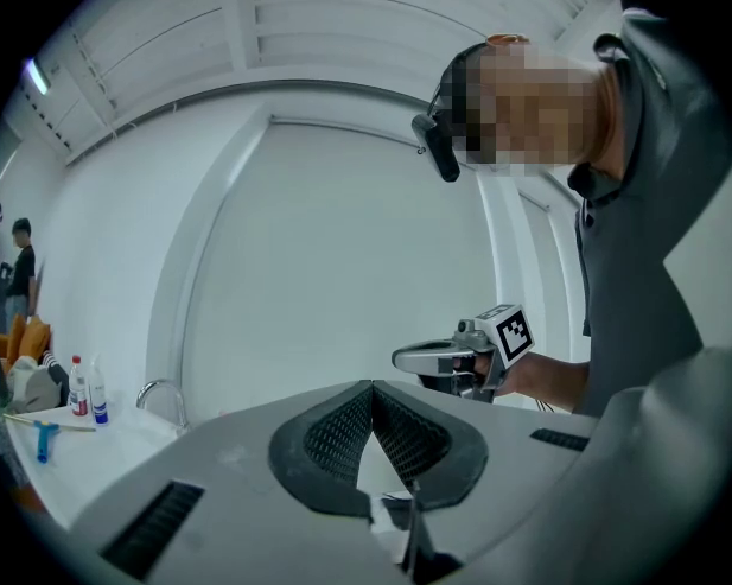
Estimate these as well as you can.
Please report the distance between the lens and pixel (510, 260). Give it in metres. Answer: 0.834 metres
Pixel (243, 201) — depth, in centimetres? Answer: 72.8 centimetres
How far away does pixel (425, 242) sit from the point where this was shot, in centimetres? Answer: 86.6 centimetres
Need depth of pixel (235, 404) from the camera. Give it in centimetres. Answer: 54.5 centimetres
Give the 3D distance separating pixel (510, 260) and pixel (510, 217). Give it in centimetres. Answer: 27.7 centimetres
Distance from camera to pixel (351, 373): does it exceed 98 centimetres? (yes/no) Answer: no
